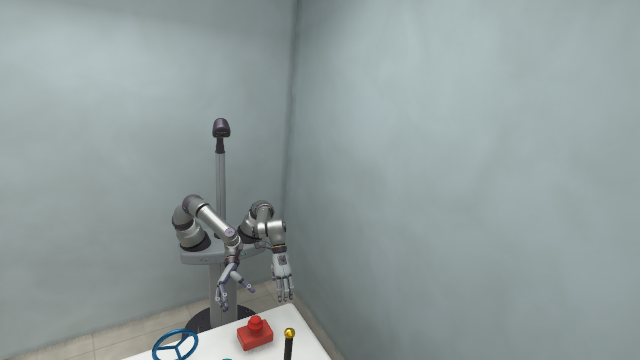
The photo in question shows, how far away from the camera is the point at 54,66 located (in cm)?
190.2

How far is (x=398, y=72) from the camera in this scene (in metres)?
1.719

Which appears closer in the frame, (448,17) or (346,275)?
(448,17)

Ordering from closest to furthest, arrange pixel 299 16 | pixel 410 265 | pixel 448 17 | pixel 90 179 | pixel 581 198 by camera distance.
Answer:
pixel 581 198, pixel 448 17, pixel 410 265, pixel 90 179, pixel 299 16

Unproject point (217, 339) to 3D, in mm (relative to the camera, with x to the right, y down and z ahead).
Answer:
(-420, 654, 1643)

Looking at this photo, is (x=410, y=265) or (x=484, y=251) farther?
(x=410, y=265)

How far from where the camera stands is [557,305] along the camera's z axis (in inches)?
49.71

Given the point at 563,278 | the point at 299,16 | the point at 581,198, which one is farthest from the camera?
the point at 299,16

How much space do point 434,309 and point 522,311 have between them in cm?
44.0

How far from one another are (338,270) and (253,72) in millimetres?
1301

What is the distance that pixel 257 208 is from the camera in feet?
6.154

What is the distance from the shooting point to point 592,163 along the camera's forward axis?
43.76 inches

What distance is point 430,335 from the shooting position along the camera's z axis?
1801 millimetres

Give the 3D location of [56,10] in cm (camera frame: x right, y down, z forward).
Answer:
(-119.3, -76.7, 181.5)

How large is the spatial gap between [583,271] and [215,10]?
2.033 metres

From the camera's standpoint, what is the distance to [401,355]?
2012mm

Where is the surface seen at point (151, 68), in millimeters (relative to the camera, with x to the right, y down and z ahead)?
(-891, -589, 2119)

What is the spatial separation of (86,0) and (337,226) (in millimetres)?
1696

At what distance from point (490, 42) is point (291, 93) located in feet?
4.885

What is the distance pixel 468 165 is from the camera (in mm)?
1477

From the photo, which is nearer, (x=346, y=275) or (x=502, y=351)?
(x=502, y=351)

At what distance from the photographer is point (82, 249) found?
2351 mm

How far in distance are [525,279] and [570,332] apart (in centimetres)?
19.3
